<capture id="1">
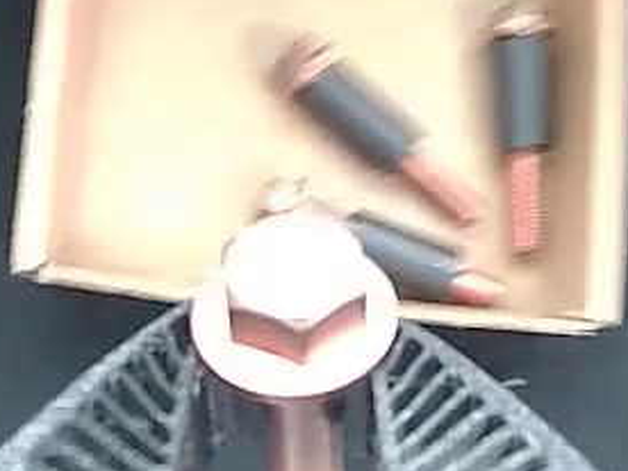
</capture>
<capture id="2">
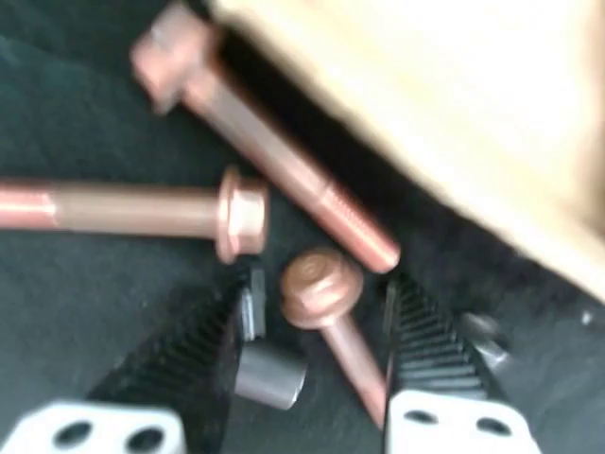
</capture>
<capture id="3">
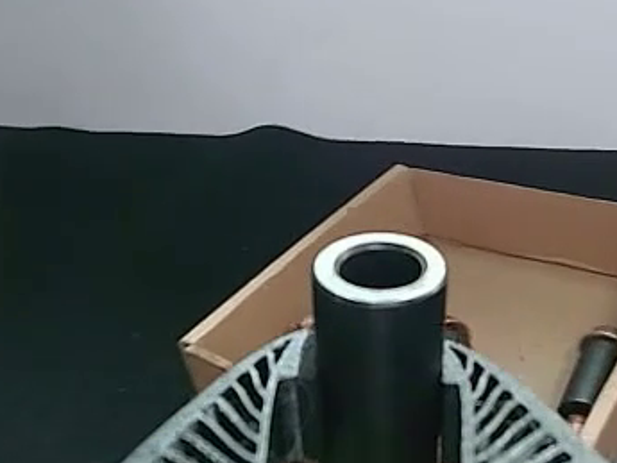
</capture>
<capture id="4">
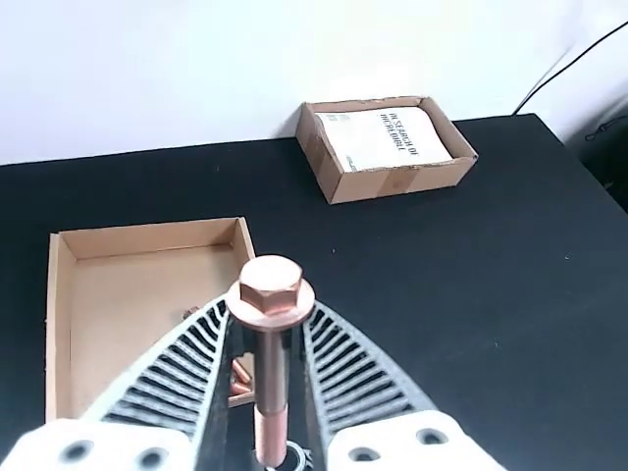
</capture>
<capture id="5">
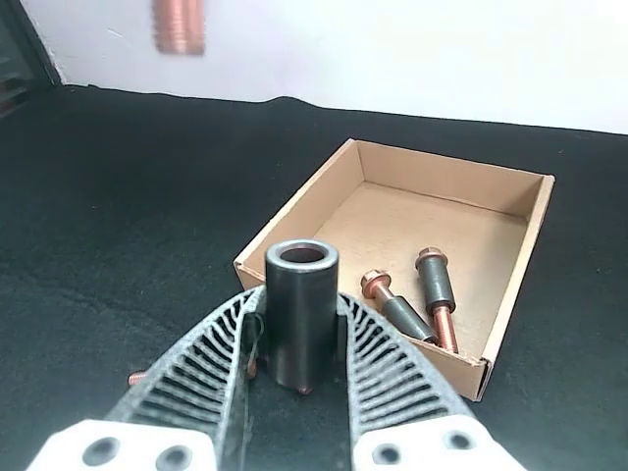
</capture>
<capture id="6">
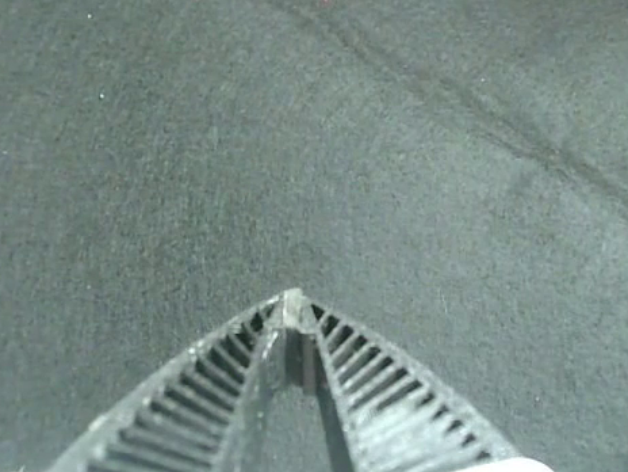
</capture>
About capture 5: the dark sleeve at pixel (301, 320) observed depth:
4 inches
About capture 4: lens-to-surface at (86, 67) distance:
14 inches
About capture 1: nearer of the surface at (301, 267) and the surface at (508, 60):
The surface at (301, 267)
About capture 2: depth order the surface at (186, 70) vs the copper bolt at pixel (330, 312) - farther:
The copper bolt at pixel (330, 312)
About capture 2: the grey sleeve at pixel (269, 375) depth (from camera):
5 inches
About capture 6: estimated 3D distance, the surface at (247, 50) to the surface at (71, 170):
3 inches
